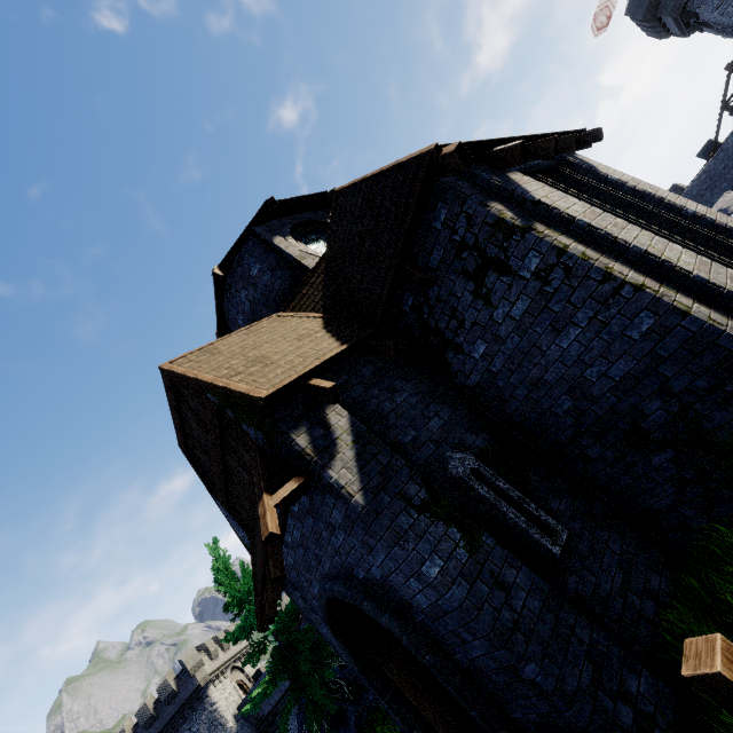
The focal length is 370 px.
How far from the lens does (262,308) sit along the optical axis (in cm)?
1046

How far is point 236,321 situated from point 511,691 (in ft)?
34.9

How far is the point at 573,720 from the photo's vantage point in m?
3.67

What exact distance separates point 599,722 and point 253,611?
14527 mm

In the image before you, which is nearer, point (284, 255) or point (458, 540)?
point (458, 540)

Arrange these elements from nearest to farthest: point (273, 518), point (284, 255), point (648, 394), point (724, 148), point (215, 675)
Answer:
point (273, 518) → point (648, 394) → point (284, 255) → point (724, 148) → point (215, 675)

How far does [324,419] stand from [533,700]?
399 cm

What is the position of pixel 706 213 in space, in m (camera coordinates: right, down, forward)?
(6.44, -2.90, 6.95)

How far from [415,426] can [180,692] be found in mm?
44953

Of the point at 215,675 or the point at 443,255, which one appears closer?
the point at 443,255

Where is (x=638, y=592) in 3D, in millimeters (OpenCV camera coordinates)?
(3601, 2994, 4852)

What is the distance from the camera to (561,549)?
16.2 feet

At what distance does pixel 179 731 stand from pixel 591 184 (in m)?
50.5

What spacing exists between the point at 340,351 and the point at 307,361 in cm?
56

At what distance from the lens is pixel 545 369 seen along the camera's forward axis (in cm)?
545

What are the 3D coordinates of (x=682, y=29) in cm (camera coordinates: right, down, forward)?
(2388, -2552, 2773)

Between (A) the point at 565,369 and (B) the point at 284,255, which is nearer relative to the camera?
(A) the point at 565,369

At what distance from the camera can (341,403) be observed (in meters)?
5.93

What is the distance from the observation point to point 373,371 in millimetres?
6602

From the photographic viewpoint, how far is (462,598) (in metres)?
4.12

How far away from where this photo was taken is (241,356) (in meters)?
6.91

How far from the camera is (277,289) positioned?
400 inches

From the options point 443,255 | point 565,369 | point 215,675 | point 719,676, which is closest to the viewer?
point 719,676
